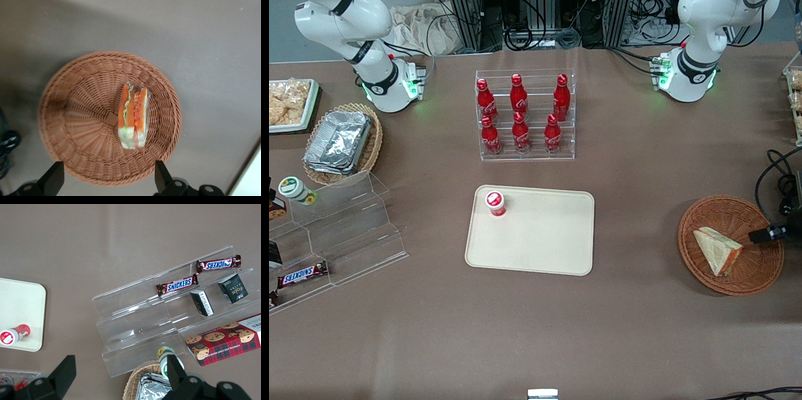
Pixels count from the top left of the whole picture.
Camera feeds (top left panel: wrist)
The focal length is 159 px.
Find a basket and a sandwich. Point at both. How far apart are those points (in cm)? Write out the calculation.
Basket: pixel (77, 122), depth ≈ 35.5 cm
Sandwich: pixel (133, 116), depth ≈ 25.7 cm
Offset in the image plane ≈ 12.6 cm
Depth offset = 35.5 - 25.7 = 9.8 cm
Total distance = sqrt(offset in the image plane^2 + depth offset^2) = sqrt(12.6^2 + 9.8^2) = 16.0 cm
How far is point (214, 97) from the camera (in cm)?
37.6
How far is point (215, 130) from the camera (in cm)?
39.6
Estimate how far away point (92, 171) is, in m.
0.357
